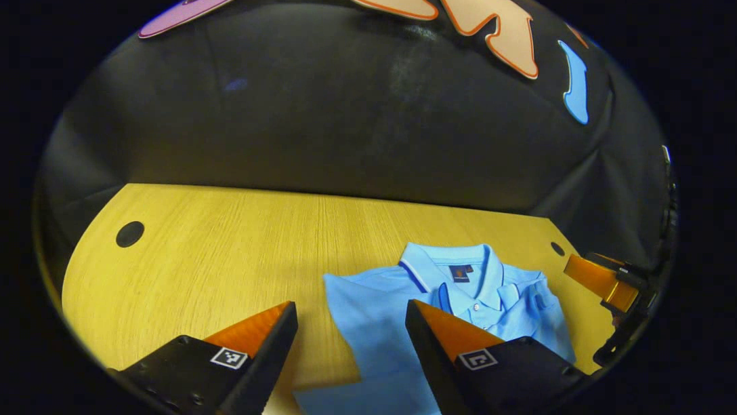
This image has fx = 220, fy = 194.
In terms of depth, which comes first from the camera: the spot at pixel [450, 166] or the black cloth wall at [342, 120]?
The black cloth wall at [342, 120].
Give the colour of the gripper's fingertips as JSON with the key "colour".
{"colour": "orange"}
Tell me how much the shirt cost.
The photo can't show what the shirt cost.
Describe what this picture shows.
A wide-angle view past black and orange gripper fingers shows a light blue collared shirt on a wooden table, with a black covering behind it that has colourful letter-like shapes along the top.
